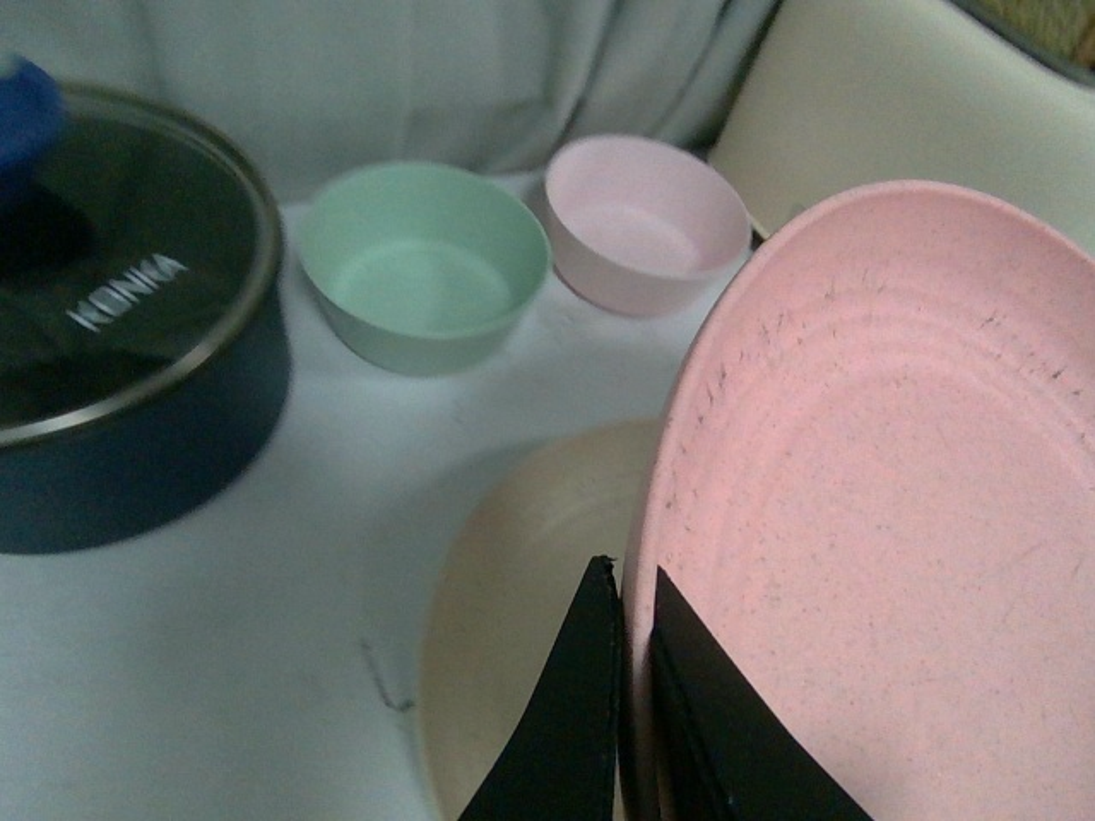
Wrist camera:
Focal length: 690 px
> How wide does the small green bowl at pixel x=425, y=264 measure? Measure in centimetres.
11.7cm
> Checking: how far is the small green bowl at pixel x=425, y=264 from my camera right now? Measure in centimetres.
37.0cm
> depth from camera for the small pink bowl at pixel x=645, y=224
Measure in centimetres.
43.6cm
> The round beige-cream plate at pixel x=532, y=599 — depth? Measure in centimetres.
26.8cm
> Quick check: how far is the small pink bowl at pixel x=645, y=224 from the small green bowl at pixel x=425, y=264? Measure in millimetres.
150mm
